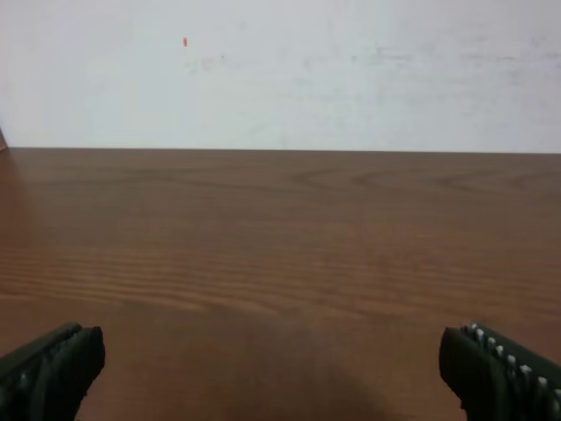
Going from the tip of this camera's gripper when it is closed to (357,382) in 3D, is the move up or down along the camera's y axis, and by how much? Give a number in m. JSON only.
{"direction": "down", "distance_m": 0.087}

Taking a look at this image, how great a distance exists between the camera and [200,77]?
57.3cm

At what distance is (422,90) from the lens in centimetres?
55.6

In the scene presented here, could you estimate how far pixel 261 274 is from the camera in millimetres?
366

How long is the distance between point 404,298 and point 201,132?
0.42 metres

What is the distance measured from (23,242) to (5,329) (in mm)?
136

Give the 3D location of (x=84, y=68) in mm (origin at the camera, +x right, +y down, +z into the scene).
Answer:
(-305, -221, 581)

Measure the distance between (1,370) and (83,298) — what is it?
309mm

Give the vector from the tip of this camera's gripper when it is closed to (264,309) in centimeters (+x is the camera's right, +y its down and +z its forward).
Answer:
(-1.1, 5.1, 23.2)

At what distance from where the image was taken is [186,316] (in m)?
0.32

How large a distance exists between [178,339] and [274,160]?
0.34 metres

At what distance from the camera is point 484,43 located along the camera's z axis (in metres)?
0.52

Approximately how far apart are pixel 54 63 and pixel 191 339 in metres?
0.52

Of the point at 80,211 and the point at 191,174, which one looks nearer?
the point at 80,211

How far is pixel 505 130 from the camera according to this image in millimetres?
577

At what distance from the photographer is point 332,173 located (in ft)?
1.79

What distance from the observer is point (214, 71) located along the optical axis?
0.57m

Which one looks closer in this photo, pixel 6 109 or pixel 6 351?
pixel 6 351

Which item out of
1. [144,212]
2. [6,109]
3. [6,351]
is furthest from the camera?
[6,109]

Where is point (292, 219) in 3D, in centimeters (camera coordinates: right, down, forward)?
(1.4, 1.0, 44.5)

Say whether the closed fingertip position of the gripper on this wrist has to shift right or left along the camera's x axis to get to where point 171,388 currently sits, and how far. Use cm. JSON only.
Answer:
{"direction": "left", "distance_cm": 7.5}

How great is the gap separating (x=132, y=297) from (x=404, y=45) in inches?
18.62

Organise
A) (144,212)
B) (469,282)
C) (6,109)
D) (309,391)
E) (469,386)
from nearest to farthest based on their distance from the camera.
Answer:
(469,386), (309,391), (469,282), (144,212), (6,109)

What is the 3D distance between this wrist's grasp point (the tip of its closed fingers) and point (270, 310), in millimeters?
236

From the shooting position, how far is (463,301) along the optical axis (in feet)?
1.09

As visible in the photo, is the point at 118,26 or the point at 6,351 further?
the point at 118,26

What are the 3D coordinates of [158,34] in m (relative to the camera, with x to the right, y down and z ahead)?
(-0.178, -0.256, 0.547)
